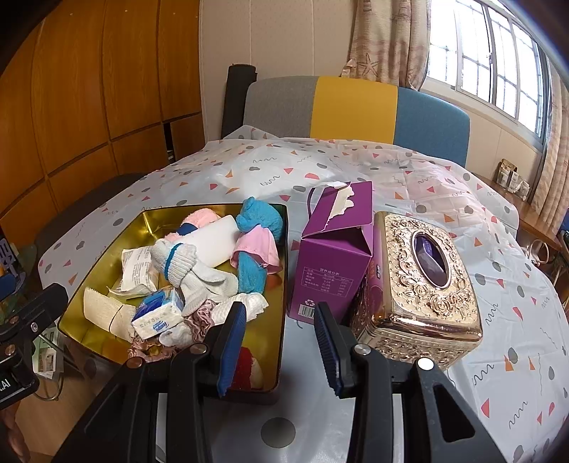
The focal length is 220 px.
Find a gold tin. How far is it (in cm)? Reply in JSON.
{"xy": [411, 314], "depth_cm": 13.7}
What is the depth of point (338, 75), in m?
0.886
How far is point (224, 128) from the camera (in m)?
1.137
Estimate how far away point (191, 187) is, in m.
0.524
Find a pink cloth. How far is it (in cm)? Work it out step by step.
Location: (258, 243)
Edges: (236, 244), (277, 252)
Size in pixels = √((277 − 236)² + (252 − 244)²) = 42 px
Physical size ≈ 5.5 cm
Distance = focal length × physical size ÷ size in pixels = 220 × 5.5 ÷ 42 = 28.8 cm
